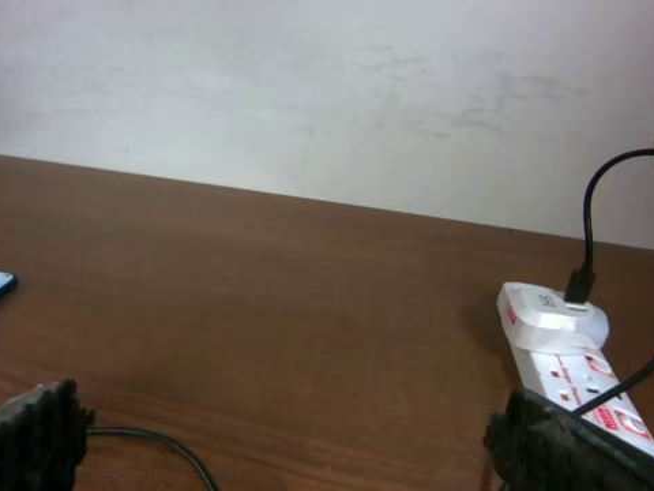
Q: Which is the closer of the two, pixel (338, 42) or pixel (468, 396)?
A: Pixel (468, 396).
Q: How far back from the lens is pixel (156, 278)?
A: About 16.7 in.
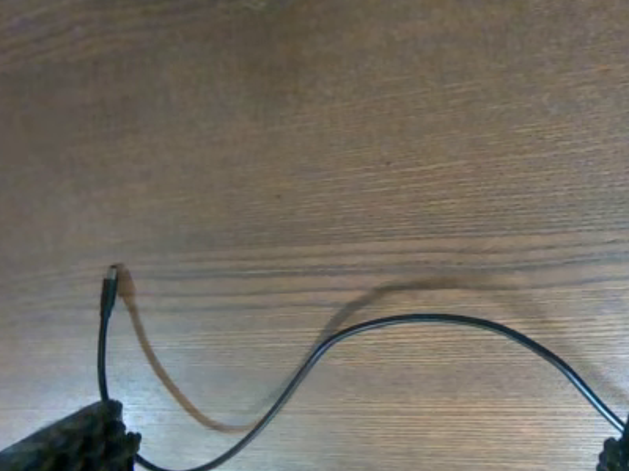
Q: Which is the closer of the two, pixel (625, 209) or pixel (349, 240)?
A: Pixel (625, 209).
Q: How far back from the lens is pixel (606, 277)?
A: About 9.6 in.
